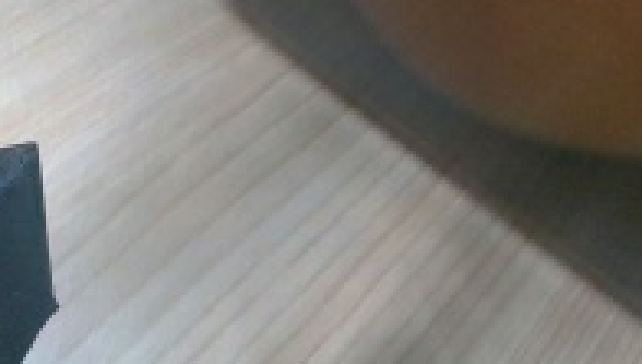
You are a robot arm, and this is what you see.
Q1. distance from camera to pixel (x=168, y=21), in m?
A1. 0.192 m

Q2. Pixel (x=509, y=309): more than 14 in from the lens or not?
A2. Nope

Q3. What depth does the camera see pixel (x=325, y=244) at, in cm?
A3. 16.4 cm

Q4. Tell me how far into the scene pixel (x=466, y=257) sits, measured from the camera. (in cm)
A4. 16.7 cm

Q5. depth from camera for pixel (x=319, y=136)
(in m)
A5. 0.179 m

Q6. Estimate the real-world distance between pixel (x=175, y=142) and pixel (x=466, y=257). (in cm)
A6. 7.5 cm

